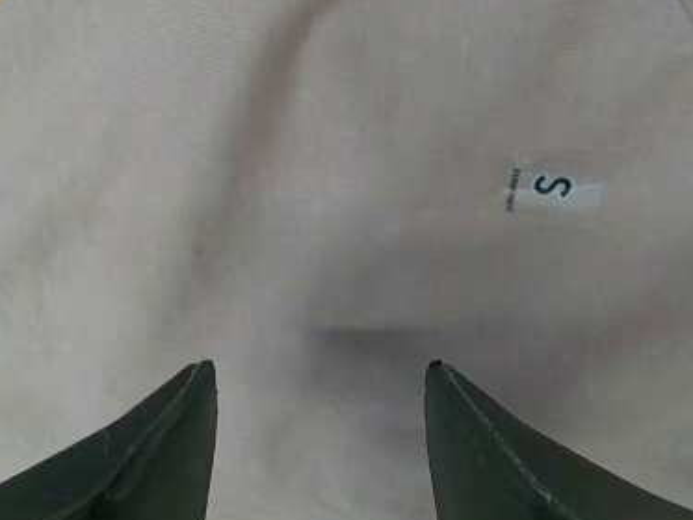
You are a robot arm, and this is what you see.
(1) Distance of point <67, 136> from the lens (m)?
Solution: 0.168 m.
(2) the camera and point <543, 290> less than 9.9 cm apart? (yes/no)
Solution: No.
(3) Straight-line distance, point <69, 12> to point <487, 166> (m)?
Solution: 0.096 m.
